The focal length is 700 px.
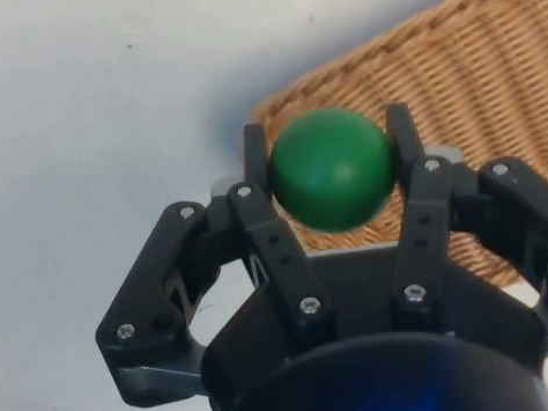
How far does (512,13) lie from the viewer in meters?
0.418

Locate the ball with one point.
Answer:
(332, 169)

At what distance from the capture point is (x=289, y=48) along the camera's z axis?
1.451 feet

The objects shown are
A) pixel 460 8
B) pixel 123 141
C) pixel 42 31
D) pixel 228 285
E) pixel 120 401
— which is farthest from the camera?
pixel 120 401

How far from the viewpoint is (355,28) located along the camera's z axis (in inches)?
17.09

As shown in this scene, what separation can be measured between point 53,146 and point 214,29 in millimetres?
143

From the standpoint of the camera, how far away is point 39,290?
1.837 ft

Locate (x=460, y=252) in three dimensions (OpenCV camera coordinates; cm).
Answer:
(12.6, 3.2, 48.1)

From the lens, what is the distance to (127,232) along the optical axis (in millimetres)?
524

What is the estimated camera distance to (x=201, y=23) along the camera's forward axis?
43.6cm

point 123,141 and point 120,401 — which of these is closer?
point 123,141

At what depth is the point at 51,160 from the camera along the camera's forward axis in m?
0.493

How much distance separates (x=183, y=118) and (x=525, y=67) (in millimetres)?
215

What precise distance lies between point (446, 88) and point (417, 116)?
24 millimetres

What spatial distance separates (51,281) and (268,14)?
0.277 meters

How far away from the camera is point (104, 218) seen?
518 mm

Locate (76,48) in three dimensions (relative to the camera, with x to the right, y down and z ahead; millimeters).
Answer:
(-124, -99, 447)

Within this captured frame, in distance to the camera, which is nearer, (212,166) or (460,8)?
(460,8)
